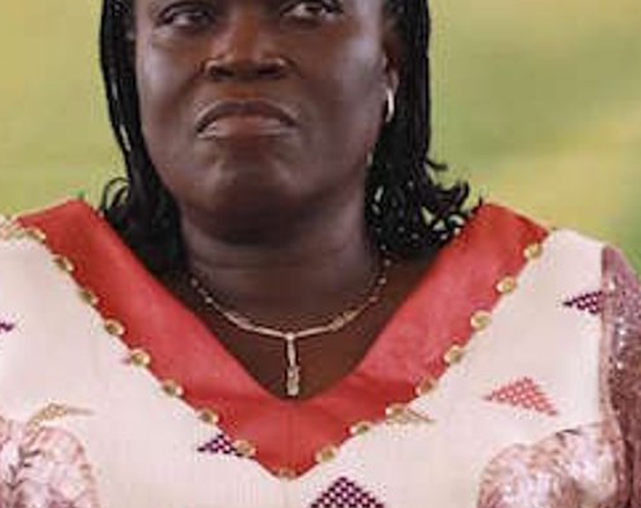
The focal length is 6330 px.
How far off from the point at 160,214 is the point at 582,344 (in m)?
0.52

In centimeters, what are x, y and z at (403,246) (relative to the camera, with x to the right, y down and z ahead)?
(8, -1, 644)

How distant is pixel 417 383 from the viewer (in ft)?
19.8

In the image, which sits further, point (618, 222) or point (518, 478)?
point (618, 222)

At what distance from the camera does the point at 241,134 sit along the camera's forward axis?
19.6ft

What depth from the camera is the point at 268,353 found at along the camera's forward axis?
614 cm

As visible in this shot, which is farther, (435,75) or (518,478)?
(435,75)

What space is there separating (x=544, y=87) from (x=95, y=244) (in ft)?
11.1

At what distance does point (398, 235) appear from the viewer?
645cm

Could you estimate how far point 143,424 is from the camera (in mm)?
5876

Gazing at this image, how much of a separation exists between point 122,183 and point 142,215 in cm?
25

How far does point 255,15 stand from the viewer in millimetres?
5996

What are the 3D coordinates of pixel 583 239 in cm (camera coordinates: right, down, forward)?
(26, -1, 633)

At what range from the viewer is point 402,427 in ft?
19.4

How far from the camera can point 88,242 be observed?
6.27 meters

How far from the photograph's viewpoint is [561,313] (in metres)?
6.14

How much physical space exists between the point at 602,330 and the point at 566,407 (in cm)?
17

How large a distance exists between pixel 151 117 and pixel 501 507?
1.86 ft

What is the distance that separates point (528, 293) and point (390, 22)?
327 mm

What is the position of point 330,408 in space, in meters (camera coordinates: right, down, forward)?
(0.01, 0.15, 5.97)

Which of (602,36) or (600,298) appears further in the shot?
(602,36)
